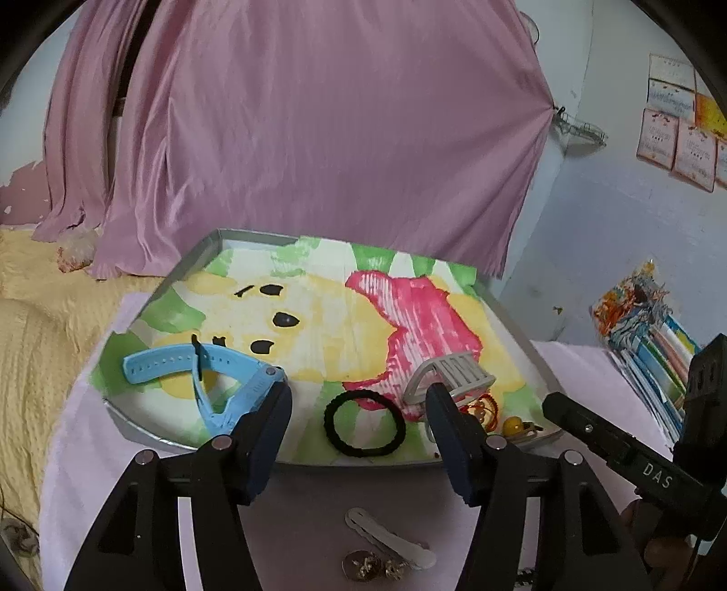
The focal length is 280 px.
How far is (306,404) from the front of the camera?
0.568 feet

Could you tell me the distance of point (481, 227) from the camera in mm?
1014

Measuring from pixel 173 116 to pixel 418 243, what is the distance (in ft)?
3.104

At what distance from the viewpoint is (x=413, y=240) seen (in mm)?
981

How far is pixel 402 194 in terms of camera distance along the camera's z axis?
35.16 inches

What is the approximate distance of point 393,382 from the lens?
0.212 metres

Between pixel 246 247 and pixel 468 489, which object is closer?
pixel 468 489

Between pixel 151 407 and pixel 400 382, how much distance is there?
17.9 centimetres

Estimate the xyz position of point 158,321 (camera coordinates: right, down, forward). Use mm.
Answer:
(-146, 4, 165)

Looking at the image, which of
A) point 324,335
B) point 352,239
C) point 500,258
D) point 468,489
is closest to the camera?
point 468,489

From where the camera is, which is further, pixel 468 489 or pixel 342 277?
pixel 342 277

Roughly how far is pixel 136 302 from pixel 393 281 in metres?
0.279

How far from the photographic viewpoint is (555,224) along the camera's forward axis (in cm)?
104.6

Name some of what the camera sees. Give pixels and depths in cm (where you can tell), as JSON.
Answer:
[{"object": "white hair clip", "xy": [390, 538], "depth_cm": 11.6}, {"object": "metal tray", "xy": [195, 259], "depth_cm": 23.6}, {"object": "blue watch", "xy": [200, 368], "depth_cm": 14.3}, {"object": "red-and-yellow beaded bracelet", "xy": [488, 412]}, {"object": "pink curtain", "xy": [319, 137], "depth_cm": 72.6}, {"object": "yellow blanket", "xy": [41, 327]}]

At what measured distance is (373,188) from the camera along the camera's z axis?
0.861 m

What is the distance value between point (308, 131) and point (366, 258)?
0.646 m

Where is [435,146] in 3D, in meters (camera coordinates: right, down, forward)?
(0.261, -0.586, 0.811)

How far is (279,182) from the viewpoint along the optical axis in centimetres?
76.4
